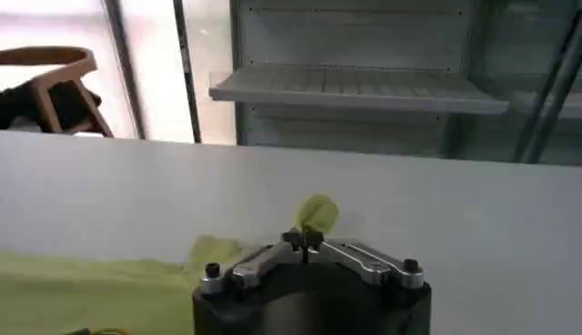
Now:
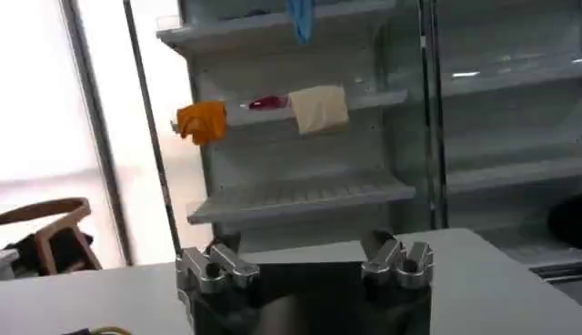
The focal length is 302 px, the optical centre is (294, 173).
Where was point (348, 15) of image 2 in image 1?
out of view
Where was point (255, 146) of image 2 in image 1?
[300, 12]
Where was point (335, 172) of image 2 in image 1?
[394, 66]
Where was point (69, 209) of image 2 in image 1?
[71, 60]
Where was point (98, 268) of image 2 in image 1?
[107, 132]
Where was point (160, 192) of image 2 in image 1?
[178, 55]
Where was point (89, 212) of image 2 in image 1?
[95, 67]
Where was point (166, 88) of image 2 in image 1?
out of view
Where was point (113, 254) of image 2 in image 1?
[123, 120]
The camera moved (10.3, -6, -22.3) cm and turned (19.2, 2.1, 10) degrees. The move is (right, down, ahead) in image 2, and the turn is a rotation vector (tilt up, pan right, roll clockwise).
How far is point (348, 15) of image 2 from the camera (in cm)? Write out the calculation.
In image 1: out of view, so can't triangulate
Depth ≈ 112.9 cm
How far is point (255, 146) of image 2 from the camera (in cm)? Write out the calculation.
In image 1: (300, 12)
Lens distortion: small
Without the rotation = (300, 12) rotated by (-19.2, -2.1, -10) degrees = (272, 127)
Disparity in y = 127 − 146 = -19 px
Pixels from centre = 127 − 173 = -46 px
Depth = (focal length × move down − pixels from centre × move ahead) / disparity = (302 × (-6) − (-46) × (-22.3)) / (-19) = (-1812 − 1025.8) / (-19) = -2837.8 / (-19) = 149.4 cm
